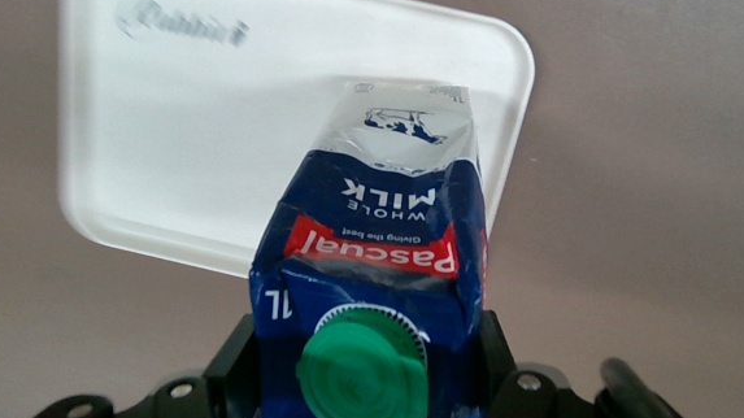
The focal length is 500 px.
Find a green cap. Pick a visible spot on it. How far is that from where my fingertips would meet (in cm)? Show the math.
Where the fingertips would meet: pixel (368, 331), depth ≈ 16.4 cm
Green cap: pixel (362, 374), depth ≈ 11.9 cm
Forward = object depth - fingertip depth = 11.9 - 16.4 = -4.5 cm
Right of the fingertips ≈ 0.2 cm
Down from the fingertips ≈ -0.6 cm
Total distance = √(forward² + right² + down²) = √((-4.5)² + 0.2² + (-0.6)²) = 4.5 cm
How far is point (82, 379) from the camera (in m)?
0.43
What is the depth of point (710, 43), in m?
0.32
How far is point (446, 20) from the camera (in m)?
0.32
